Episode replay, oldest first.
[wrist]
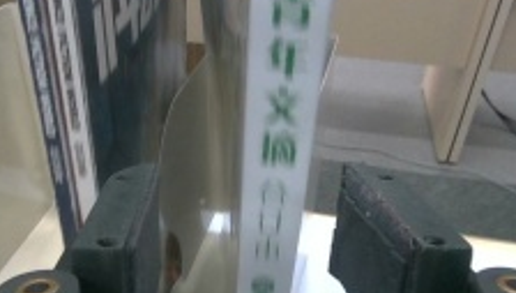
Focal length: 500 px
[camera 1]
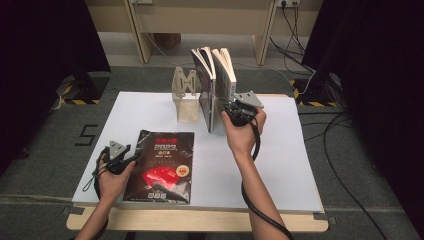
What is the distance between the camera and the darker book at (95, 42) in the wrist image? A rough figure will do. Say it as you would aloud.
fourteen centimetres

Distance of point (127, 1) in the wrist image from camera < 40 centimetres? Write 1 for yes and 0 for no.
1

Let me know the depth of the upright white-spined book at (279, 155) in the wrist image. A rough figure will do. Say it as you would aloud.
twelve centimetres

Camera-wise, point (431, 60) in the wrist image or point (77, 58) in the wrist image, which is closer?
point (77, 58) in the wrist image

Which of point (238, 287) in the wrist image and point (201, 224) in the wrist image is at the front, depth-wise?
point (238, 287) in the wrist image

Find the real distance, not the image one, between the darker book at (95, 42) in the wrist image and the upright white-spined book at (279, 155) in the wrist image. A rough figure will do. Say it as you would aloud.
six centimetres

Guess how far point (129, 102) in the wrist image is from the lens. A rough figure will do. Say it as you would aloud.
nineteen centimetres

